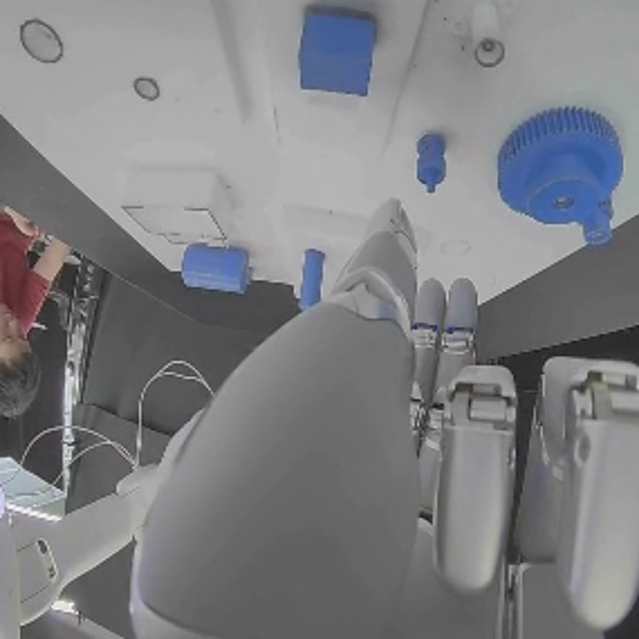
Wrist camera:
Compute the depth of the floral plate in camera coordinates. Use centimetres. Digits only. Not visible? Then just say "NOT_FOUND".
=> NOT_FOUND
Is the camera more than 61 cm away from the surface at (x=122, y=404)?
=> Yes.
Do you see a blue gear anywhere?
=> Yes.
